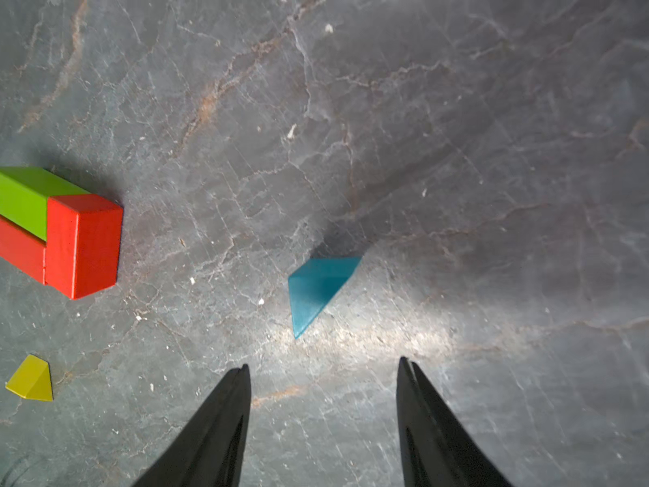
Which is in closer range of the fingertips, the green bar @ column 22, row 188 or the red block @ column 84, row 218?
The red block
